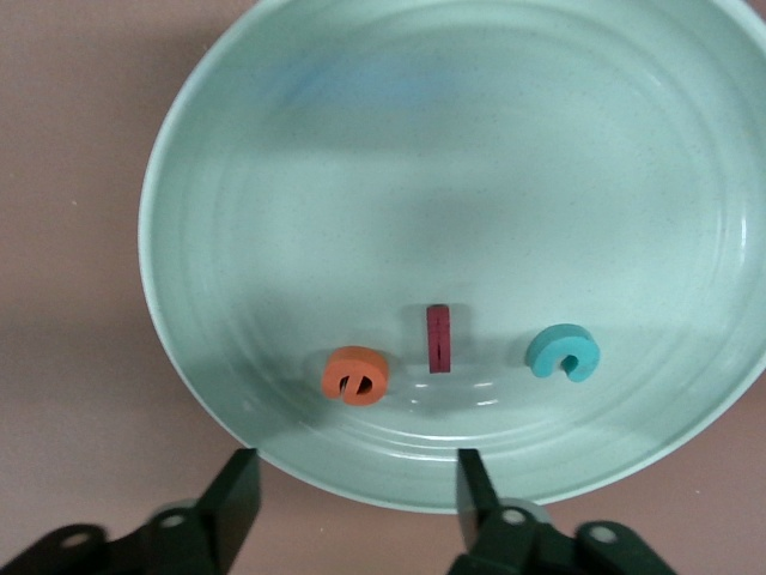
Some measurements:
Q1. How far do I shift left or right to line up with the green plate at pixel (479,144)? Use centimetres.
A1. right 3.8 centimeters

